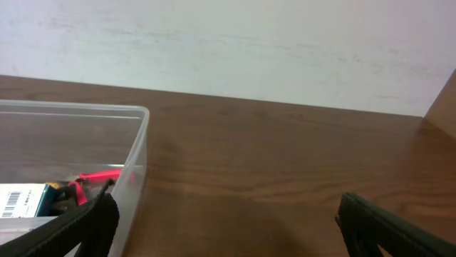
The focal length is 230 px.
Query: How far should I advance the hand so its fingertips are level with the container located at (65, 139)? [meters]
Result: 0.226 m.
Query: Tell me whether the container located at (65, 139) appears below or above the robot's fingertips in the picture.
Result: Above.
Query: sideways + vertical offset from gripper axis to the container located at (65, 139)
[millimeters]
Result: Left: 237 mm and down: 85 mm.
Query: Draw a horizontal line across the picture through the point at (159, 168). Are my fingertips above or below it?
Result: Below.
